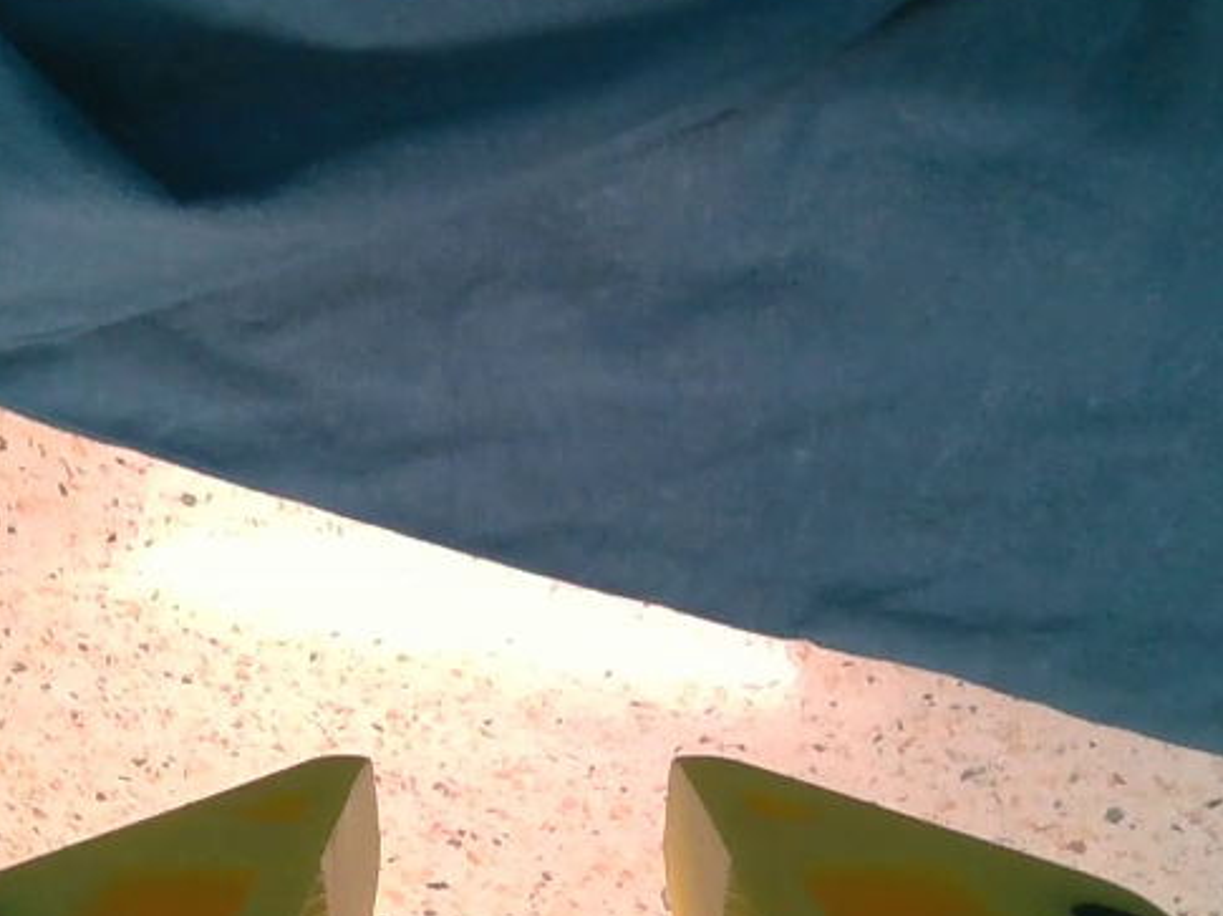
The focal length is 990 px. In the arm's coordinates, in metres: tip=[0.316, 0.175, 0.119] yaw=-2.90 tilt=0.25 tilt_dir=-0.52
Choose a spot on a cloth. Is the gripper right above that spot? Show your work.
Cloth: at (762, 225)
Going straight down, the gripper lands at: (617, 461)
Offset right in the image ~ 0.025 m
Offset up in the image ~ 0.045 m
Image right, in the arm's axes = (cos(yaw), sin(yaw)) = (cos(-2.90), sin(-2.90)) = (-0.971, -0.239)
Image up, in the arm's axes = (-sin(yaw), cos(yaw)) = (0.239, -0.971)
Move = offset right * image right + offset up * image up = 0.025 * (-0.971, -0.239) + 0.045 * (0.239, -0.971) = (-0.014, -0.050) m
Goal = tip + move = (0.316, 0.175) + (-0.014, -0.050) = (0.302, 0.125) m
Length of the move = sqrt((-0.014)**2 + (-0.050)**2) = 0.052 m
Lined up (within 0.02 m)? 0.052 >= 0.02, so no
